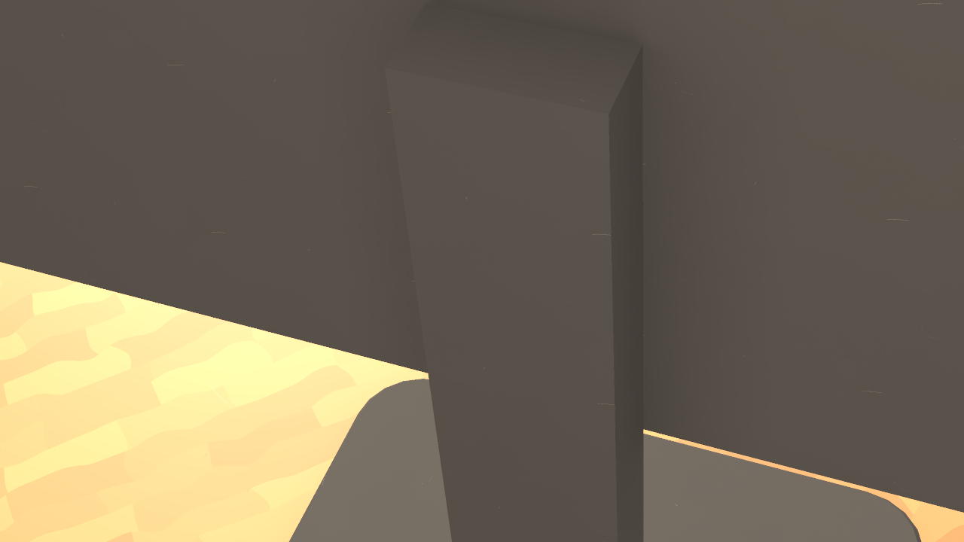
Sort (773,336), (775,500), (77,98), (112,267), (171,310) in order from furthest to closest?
(171,310) → (775,500) → (112,267) → (77,98) → (773,336)

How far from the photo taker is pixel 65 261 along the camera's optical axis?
1.877ft

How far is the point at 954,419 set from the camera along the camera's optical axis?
1.535 ft

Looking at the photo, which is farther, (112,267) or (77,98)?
(112,267)

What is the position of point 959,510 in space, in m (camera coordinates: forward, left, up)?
(0.494, -0.134, -0.067)

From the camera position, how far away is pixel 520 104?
1.329 feet

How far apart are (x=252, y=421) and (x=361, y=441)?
0.167 ft

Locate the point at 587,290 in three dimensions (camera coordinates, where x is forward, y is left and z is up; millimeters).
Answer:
(444, -27, -5)

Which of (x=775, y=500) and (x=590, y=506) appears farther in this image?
(x=775, y=500)

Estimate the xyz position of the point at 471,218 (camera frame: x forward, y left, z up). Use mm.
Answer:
(440, 3, 13)

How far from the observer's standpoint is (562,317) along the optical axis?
455 mm

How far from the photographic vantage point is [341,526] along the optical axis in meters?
0.65

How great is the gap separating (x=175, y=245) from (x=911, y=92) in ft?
0.80

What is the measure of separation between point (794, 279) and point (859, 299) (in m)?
0.02

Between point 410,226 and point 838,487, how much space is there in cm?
26.4

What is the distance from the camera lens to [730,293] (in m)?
0.47

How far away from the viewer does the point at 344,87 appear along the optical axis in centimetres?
46.3

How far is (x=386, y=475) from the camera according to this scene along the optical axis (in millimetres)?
668

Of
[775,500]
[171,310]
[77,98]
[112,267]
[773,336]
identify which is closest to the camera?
[773,336]

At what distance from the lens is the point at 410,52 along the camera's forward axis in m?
0.42

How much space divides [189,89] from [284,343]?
0.838ft

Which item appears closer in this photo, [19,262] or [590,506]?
[590,506]

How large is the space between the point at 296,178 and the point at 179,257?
0.221ft
